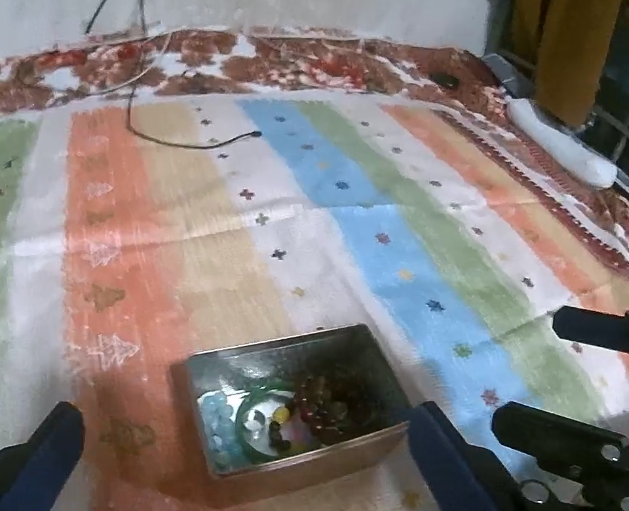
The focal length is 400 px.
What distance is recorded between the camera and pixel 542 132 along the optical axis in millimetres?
994

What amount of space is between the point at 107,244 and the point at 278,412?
0.26m

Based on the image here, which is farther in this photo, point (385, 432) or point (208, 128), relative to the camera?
point (208, 128)

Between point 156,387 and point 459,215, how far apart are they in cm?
49.5

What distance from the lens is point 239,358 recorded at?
0.27 meters

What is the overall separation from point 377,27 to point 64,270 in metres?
1.17

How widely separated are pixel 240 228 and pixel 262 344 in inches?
8.35

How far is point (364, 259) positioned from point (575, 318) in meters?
0.29

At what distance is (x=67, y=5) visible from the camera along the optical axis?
0.73 metres

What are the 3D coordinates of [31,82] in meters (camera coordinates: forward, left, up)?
(0.677, 0.605, 0.411)

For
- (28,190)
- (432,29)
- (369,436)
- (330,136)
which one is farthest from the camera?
(432,29)

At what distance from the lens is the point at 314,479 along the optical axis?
245 millimetres

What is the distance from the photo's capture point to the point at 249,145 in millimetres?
611

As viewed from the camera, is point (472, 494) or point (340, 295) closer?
point (472, 494)

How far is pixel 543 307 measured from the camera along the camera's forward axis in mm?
476

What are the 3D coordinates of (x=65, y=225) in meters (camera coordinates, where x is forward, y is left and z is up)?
(0.398, 0.281, 0.040)

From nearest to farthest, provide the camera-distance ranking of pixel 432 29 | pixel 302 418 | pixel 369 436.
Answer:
1. pixel 369 436
2. pixel 302 418
3. pixel 432 29

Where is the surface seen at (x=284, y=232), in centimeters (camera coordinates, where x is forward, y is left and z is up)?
(46.5, 3.4, 2.7)

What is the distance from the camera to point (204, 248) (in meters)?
0.42

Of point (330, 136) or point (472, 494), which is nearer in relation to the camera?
point (472, 494)

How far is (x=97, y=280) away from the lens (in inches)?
13.84

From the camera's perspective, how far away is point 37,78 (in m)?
0.69

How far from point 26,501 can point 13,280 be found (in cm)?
35.5
